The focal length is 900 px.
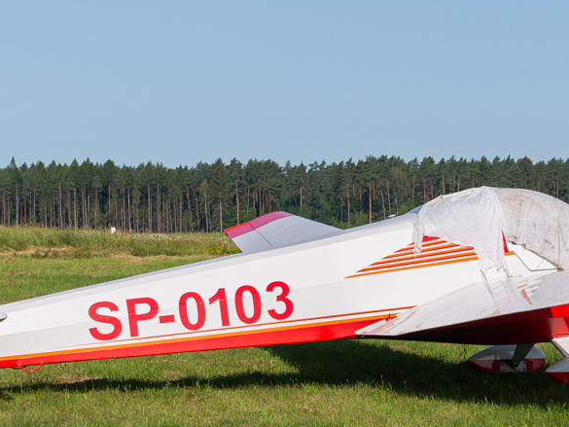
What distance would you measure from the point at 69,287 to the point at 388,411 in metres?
14.1

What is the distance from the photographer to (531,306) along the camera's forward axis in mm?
9194

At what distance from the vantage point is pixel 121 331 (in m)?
9.53

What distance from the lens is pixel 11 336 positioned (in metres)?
9.47

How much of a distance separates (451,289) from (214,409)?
119 inches

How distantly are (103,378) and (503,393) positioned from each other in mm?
4659

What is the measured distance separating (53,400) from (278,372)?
2.96 m

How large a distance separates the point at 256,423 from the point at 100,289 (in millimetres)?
2460

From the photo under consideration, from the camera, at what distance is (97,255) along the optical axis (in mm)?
35086

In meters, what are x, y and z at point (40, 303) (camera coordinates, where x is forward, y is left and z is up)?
(9.63, 2.48, -0.95)

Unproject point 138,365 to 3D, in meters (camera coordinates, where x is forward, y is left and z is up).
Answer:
(11.64, 1.83, -1.94)

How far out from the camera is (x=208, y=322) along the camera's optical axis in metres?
9.69

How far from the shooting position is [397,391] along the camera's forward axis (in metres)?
9.95

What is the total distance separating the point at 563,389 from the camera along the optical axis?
994cm

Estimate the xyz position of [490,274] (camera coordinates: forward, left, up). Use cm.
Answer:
(1011, -236, -70)

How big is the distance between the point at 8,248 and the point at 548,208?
27.3 metres

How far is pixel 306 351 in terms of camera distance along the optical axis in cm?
1305

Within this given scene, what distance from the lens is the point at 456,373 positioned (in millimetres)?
11078
